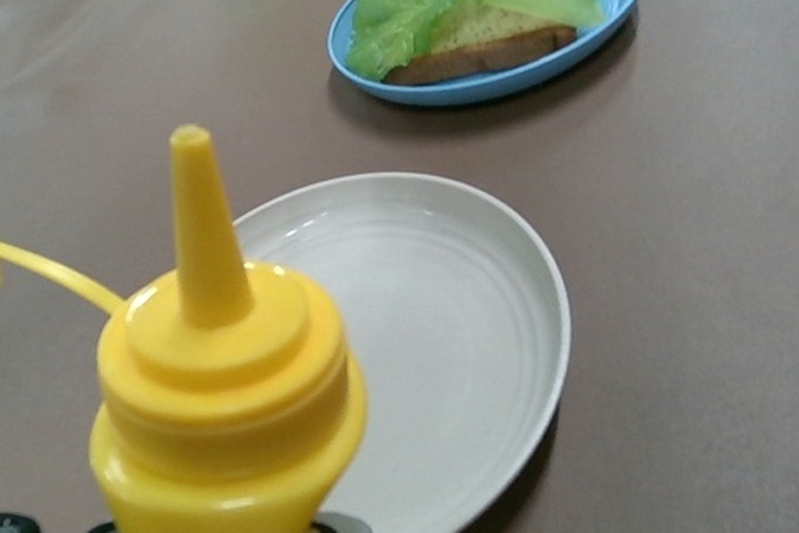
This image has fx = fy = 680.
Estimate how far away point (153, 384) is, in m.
0.096
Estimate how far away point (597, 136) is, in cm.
34.5
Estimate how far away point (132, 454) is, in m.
0.099
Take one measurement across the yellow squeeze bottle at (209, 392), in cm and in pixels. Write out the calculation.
Real size: about 4.3 cm
Edges: (90, 457), (341, 322)
Apparent size = sqrt((341 - 90)^2 + (457 - 322)^2) = 285 px
